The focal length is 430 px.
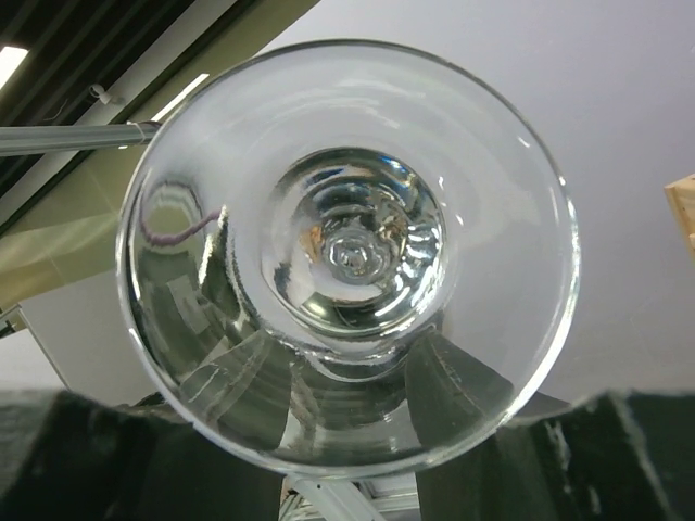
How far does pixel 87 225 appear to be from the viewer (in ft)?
9.583

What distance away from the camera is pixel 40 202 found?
300.7 centimetres

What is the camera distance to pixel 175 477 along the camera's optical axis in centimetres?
5.1

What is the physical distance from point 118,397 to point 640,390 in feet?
6.881

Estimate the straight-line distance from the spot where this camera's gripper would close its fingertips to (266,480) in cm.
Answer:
6.6

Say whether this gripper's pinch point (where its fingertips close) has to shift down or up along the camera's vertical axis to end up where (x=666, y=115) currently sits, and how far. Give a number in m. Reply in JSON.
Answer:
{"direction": "up", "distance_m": 0.216}

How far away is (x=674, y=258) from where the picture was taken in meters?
0.599

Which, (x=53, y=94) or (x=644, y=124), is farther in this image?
(x=53, y=94)

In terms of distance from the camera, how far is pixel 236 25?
7.584 feet

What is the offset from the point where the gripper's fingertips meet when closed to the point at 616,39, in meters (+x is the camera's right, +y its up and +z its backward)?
(0.347, 0.314, -0.400)

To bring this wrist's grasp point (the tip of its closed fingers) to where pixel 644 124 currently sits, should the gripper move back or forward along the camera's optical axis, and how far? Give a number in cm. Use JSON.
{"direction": "forward", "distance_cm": 41.4}

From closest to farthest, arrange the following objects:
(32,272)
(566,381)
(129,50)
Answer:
(566,381) → (129,50) → (32,272)

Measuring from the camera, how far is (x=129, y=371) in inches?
82.56

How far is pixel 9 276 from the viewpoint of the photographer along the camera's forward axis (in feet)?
10.634

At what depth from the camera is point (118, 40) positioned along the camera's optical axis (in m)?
2.338

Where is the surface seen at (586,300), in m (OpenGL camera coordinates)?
(0.369, -0.055, -0.662)

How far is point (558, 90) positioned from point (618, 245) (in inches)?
9.51

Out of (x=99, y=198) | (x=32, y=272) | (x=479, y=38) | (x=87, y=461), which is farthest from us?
(x=32, y=272)

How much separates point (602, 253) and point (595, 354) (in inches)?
6.71

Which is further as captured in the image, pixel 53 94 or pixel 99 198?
pixel 99 198

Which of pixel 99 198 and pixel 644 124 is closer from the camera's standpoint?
pixel 644 124

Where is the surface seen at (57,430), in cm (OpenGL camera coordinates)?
(-2.3, -1.3, -3.3)

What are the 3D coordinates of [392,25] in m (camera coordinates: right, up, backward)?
(0.063, 0.370, -0.652)

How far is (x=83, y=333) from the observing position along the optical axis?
1.972m

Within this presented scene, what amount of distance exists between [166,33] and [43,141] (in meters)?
2.223

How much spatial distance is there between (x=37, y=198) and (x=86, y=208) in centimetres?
42.9

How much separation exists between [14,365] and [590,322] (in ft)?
7.366
